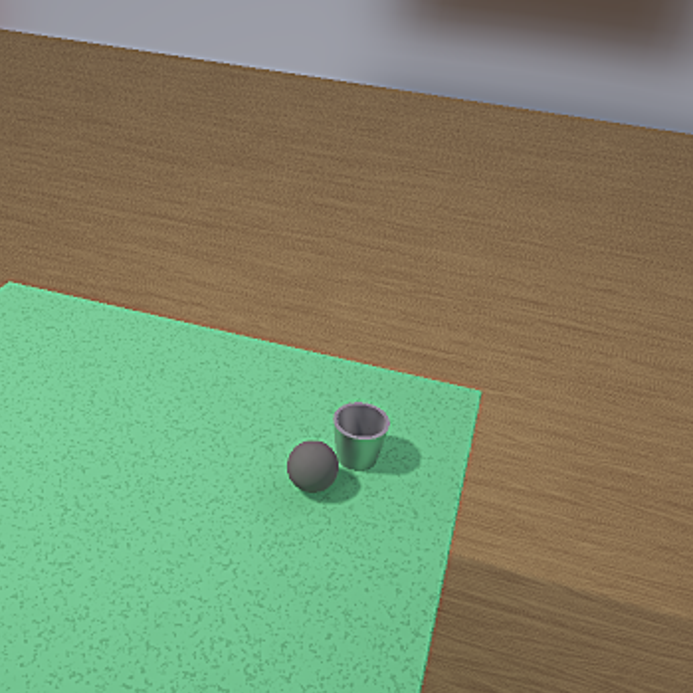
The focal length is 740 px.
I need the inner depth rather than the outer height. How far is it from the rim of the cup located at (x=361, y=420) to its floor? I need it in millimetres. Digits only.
59

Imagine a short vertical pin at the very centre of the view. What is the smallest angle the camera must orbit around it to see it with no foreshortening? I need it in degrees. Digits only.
35

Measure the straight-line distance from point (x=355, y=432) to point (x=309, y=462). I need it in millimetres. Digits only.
119

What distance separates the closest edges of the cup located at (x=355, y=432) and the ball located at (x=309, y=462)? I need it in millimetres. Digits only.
16

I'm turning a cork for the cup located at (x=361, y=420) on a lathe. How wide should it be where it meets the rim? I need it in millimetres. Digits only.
61

